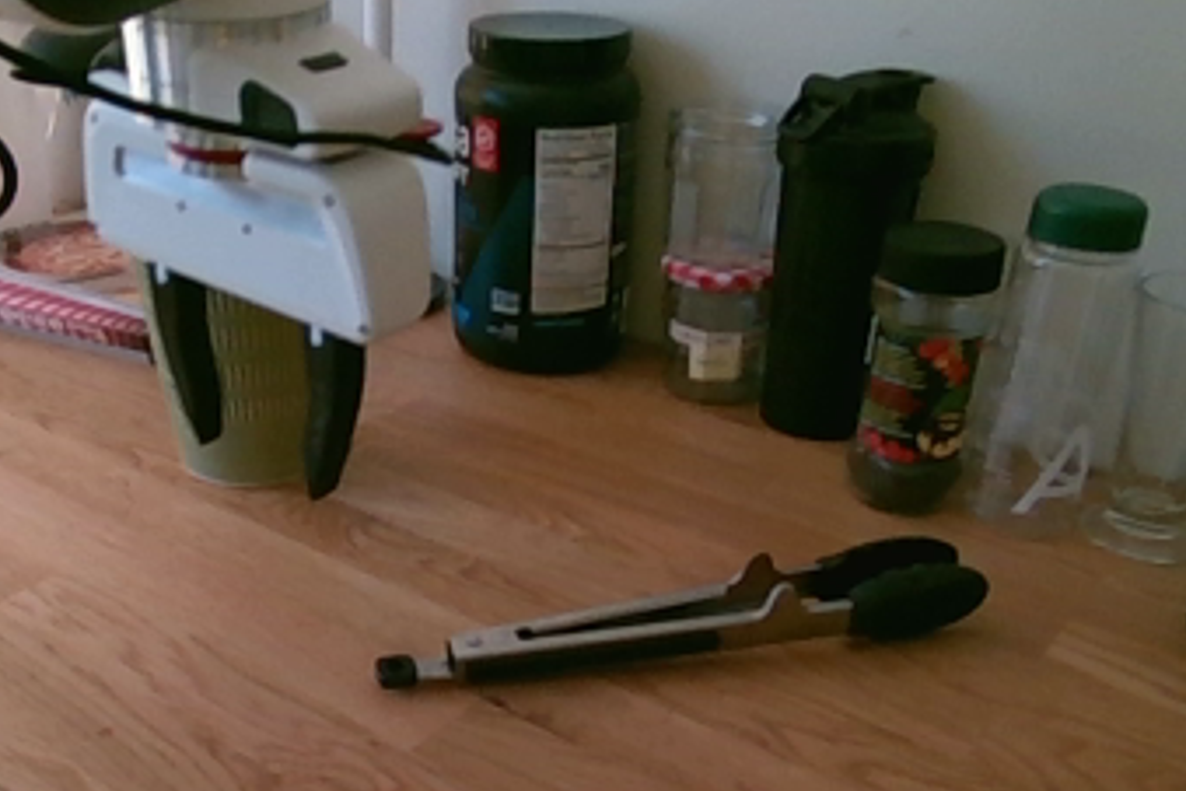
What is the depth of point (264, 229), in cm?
59.7
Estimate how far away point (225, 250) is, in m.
0.62
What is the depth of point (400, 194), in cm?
56.0
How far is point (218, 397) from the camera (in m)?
0.71
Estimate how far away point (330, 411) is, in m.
0.63
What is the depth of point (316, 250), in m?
0.58
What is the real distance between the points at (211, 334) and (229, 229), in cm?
8.4
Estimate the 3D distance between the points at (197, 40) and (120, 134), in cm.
11.4
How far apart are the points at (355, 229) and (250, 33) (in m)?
0.09
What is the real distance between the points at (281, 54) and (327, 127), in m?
0.04
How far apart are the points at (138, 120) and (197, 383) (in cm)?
13.0
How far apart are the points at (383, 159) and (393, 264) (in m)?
0.04
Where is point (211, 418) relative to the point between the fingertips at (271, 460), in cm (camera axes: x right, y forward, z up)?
-3.3, 1.4, 2.3
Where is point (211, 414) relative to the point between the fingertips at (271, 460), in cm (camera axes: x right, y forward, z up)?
-3.2, 1.3, 2.5
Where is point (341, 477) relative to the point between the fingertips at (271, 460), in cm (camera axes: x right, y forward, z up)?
3.8, -2.8, -1.1
